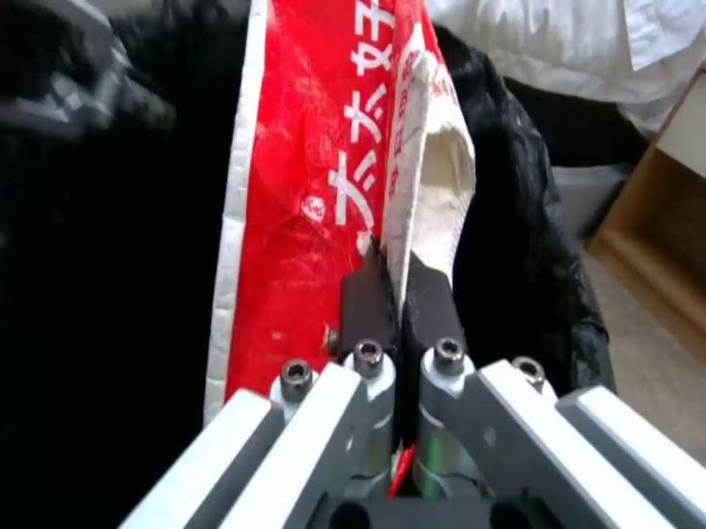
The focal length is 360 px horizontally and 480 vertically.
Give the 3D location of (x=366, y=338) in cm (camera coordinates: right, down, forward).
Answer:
(0.4, 1.5, 10.1)

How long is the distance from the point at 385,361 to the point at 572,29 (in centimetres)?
79.3

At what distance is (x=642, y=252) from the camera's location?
102.9cm

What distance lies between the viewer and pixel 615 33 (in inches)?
27.90

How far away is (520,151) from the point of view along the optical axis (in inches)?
6.51

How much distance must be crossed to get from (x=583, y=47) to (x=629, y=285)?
1.894ft

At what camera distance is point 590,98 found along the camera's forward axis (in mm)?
826

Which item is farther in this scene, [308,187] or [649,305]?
[649,305]

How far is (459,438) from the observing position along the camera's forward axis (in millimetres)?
88

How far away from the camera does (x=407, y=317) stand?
10.8 centimetres

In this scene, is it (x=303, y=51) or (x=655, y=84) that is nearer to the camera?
(x=303, y=51)

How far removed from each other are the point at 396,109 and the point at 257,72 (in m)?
0.05

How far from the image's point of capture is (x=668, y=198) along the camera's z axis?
3.515ft

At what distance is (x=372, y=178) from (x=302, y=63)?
45 mm

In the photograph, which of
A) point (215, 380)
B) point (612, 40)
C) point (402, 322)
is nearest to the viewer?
point (402, 322)

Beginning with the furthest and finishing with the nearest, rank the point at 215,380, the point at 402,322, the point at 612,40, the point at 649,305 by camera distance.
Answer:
the point at 649,305
the point at 612,40
the point at 215,380
the point at 402,322

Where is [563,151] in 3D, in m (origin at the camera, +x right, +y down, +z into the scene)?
(0.523, -0.213, 0.887)

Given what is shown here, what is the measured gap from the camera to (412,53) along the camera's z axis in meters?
0.12

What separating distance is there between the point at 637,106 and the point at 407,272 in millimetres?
1144

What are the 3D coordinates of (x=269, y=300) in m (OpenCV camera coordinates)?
(-0.033, 0.010, 0.141)

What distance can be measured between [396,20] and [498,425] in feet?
0.40

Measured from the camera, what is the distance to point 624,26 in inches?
27.66

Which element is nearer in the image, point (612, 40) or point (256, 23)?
point (256, 23)
